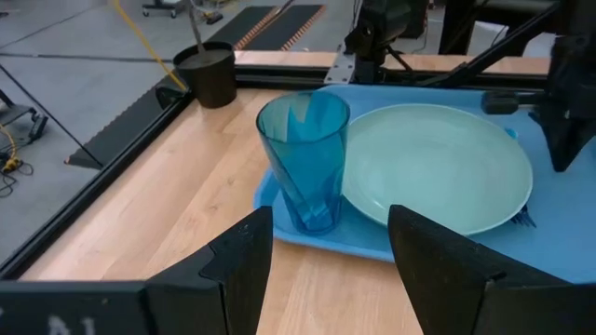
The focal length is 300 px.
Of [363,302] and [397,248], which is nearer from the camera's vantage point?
[397,248]

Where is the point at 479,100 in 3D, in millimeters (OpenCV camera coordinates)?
(299, -117, 501)

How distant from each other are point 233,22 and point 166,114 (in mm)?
3450

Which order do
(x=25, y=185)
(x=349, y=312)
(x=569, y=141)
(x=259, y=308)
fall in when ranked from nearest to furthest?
(x=259, y=308) → (x=349, y=312) → (x=569, y=141) → (x=25, y=185)

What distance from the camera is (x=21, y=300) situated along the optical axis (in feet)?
0.116

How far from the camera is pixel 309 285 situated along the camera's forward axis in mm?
331

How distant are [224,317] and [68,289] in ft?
0.110

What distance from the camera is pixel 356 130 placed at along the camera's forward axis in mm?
456

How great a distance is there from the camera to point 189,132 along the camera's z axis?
0.572 meters

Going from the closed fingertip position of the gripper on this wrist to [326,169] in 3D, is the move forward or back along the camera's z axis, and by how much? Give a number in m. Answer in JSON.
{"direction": "forward", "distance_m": 0.189}

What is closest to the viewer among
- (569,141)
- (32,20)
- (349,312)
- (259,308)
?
(259,308)

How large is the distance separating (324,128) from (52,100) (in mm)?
3360

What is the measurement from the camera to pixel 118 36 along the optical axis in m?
3.759

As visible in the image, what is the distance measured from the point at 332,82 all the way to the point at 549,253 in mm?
430

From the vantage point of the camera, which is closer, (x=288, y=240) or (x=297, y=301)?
(x=297, y=301)

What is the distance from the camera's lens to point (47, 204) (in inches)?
70.87

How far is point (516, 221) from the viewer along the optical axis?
1.153ft

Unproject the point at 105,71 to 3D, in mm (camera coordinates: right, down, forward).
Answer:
(-1972, -1010, 3028)

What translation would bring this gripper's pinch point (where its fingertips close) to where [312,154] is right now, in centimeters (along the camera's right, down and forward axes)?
(0.1, -3.4, 16.8)

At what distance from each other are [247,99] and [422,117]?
350 mm

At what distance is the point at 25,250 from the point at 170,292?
0.501 metres

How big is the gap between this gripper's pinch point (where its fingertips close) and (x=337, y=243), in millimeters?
241

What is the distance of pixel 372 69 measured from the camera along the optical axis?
22.04 inches

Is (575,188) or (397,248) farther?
(575,188)

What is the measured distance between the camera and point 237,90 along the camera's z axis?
66.1cm

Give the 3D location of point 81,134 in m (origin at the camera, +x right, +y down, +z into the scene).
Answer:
(-1.639, -0.272, 2.237)

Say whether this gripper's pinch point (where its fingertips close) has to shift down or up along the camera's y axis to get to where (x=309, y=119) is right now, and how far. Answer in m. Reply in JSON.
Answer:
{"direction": "up", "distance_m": 0.075}
